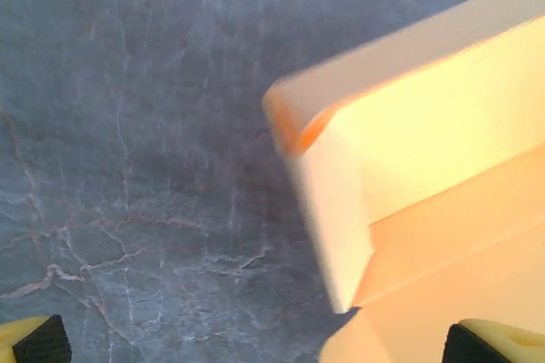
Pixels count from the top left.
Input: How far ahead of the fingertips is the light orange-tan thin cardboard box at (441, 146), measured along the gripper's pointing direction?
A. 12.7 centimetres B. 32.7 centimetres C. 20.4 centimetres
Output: A. 12.7 centimetres
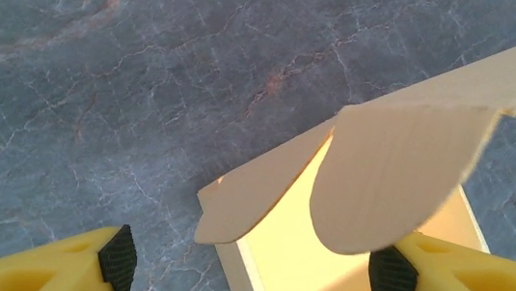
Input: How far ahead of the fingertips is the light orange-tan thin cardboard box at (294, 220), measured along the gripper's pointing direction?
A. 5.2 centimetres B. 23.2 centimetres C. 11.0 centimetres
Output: C. 11.0 centimetres
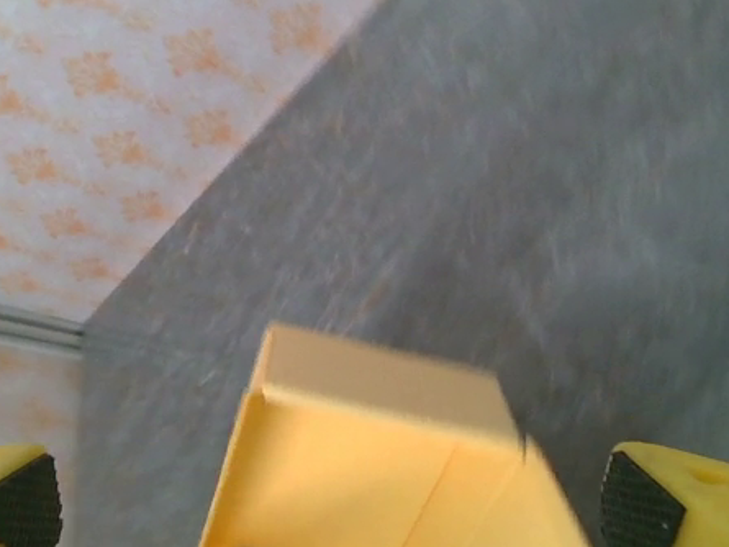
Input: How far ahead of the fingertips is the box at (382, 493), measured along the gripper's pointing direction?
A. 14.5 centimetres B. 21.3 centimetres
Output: A. 14.5 centimetres
